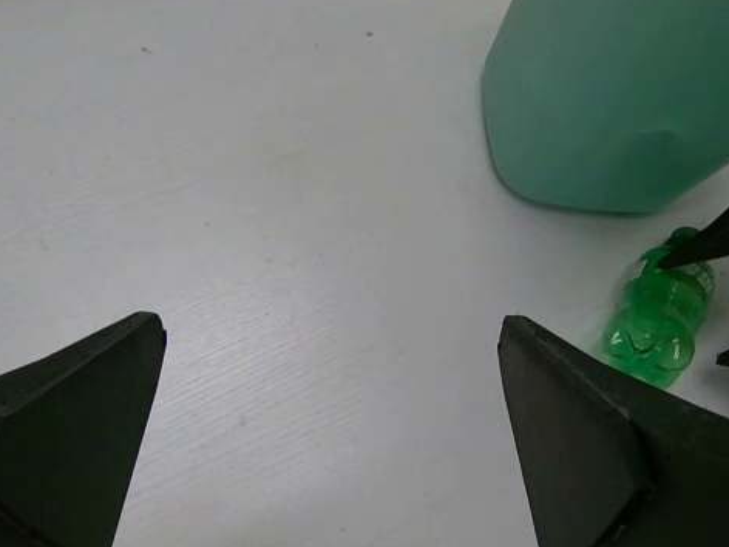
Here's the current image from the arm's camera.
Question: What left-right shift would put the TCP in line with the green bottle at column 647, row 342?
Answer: Right: 218 millimetres.

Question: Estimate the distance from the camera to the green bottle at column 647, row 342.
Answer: 432 millimetres.

